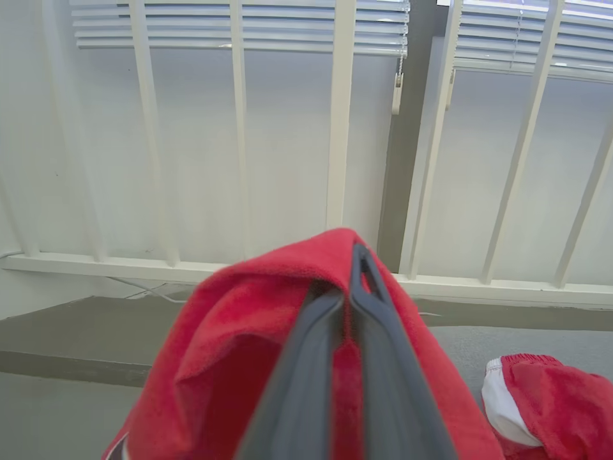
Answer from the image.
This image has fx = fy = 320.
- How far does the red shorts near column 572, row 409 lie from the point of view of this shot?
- approximately 227 millimetres
